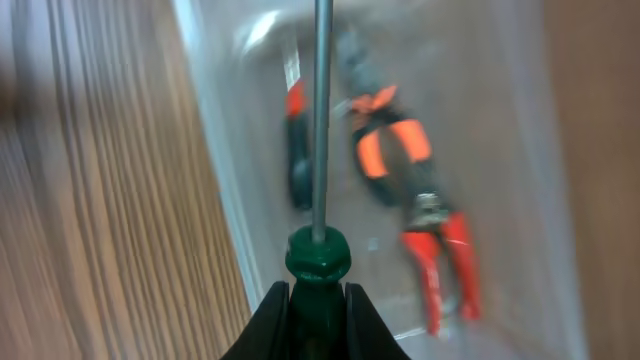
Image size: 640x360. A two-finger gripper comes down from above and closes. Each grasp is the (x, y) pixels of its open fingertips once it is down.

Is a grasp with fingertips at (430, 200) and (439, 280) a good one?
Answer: No

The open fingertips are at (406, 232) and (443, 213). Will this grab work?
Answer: No

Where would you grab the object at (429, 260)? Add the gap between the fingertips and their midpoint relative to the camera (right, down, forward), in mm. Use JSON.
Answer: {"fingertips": [[384, 233], [458, 198]], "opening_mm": 73, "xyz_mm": [91, 32, 281]}

